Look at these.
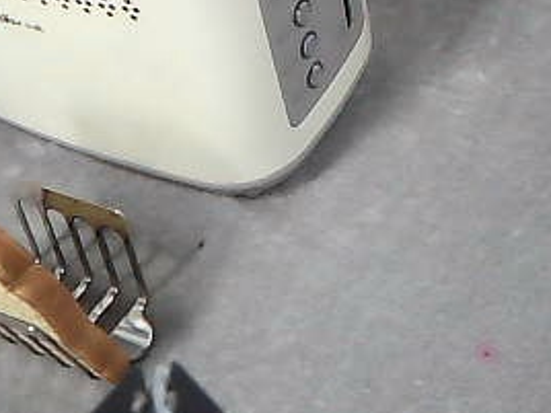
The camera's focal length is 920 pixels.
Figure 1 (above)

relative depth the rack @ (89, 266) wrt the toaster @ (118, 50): 7.1 cm.
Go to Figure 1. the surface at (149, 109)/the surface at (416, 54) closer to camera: The surface at (149, 109).
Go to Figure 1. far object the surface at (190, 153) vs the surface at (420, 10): The surface at (420, 10).
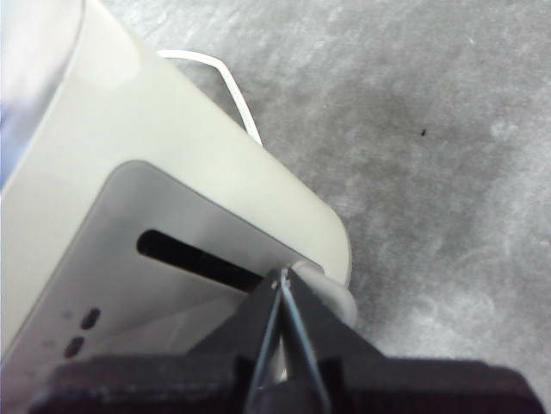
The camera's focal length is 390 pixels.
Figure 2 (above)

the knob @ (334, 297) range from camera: 14.7 cm.
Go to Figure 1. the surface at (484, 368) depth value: 43.2 cm.
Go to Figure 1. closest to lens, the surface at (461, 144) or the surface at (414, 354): The surface at (414, 354).
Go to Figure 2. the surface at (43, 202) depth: 7.6 cm.
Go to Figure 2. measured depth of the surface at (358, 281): 20.1 cm.
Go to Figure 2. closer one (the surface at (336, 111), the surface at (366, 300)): The surface at (366, 300).
